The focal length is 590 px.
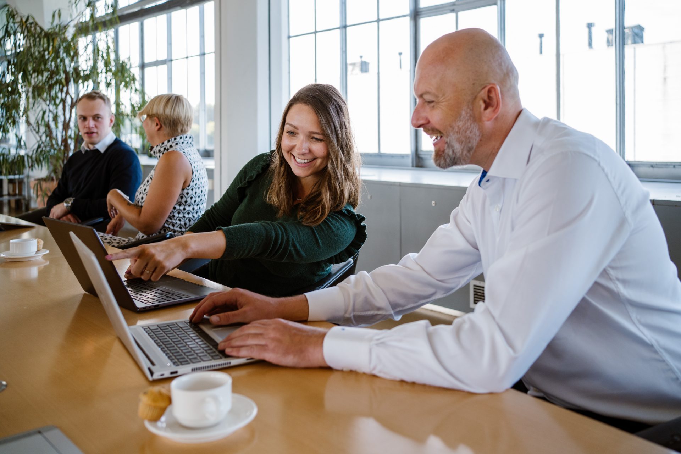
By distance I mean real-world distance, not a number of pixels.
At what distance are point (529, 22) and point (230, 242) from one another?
119 inches

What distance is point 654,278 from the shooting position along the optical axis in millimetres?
1276

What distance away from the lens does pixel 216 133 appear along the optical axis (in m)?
4.70

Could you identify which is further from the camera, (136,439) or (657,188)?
(657,188)

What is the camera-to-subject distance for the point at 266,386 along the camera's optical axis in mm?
1031

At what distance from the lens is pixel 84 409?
951 millimetres

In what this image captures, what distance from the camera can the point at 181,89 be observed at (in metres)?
7.40

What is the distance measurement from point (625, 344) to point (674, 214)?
145cm

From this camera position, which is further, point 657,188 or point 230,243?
point 657,188

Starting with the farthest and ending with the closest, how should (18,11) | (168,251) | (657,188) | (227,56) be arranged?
(18,11) → (227,56) → (657,188) → (168,251)

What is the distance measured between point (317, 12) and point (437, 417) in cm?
504

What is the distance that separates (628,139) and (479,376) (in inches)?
119

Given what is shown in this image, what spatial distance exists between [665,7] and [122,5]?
6.79 m

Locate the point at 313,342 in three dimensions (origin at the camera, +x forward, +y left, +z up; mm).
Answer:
(1130, 52, -220)

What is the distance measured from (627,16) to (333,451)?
11.4 feet

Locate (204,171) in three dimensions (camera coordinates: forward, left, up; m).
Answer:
(3.29, 0.75, 0.31)

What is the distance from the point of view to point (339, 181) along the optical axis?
2082 millimetres

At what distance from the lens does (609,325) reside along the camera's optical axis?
126cm

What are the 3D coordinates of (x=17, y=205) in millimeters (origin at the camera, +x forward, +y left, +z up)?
(8641, 4693, 312)

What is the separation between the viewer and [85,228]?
142 cm

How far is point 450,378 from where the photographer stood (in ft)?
3.33

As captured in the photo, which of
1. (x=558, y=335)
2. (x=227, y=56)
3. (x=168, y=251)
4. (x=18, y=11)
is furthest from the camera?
(x=18, y=11)

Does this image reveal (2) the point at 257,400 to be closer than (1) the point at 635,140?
Yes
